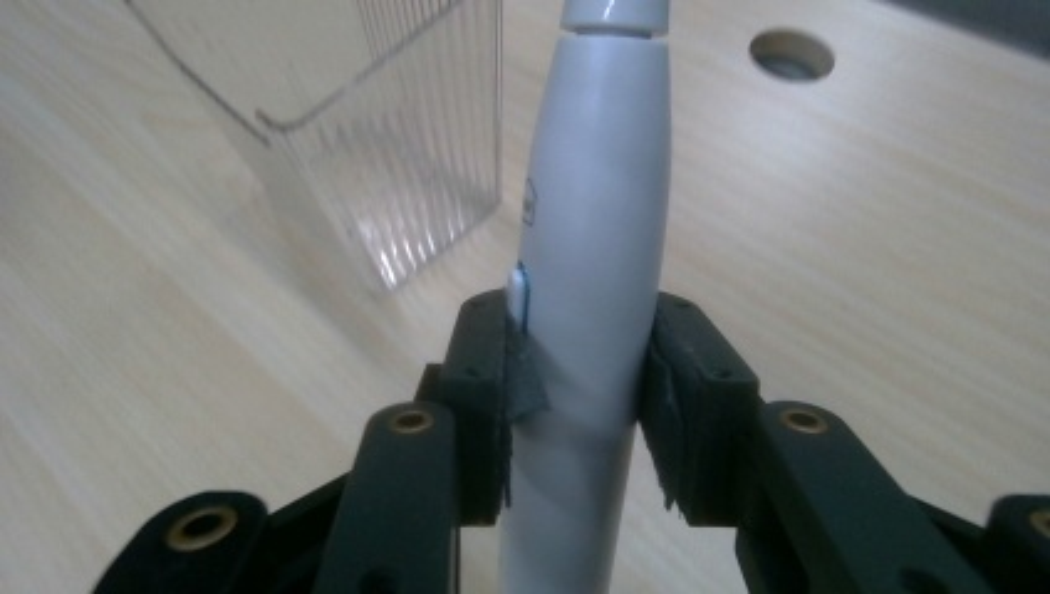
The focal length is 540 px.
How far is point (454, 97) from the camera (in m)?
0.19
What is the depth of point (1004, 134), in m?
0.29
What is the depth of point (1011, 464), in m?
0.21
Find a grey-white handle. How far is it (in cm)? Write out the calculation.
Position in the image: (593, 285)
Endpoints: (512, 288), (655, 304)
Span in pixels = √((655 − 512)² + (304 − 288)²) = 144 px
Real span ≈ 2.3 cm
Distance from the camera = focal length × real span / span in pixels = 540 × 2.3 / 144 = 8.6 cm
